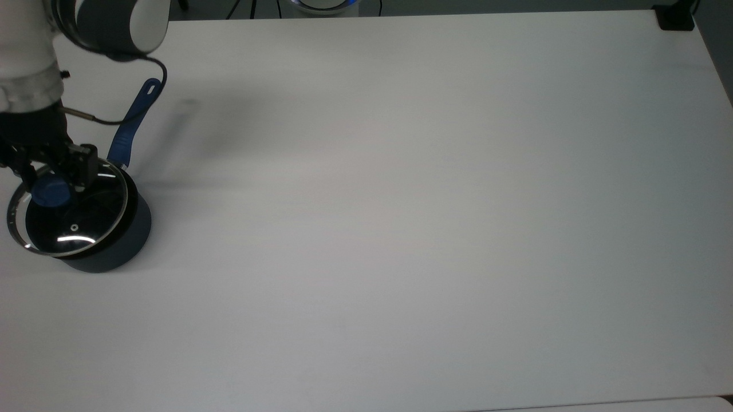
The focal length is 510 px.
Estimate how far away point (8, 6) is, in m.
0.502
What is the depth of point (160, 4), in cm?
57.6
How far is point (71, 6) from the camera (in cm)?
54.6
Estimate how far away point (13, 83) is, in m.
0.554
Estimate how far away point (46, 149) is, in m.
0.658
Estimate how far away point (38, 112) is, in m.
0.607
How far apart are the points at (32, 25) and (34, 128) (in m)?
0.131
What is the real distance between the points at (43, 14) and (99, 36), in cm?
6.6
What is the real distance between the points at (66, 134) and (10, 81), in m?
0.111
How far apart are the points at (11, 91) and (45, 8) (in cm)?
9.9
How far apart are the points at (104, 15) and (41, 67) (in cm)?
10.2
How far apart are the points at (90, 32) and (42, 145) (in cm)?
16.9
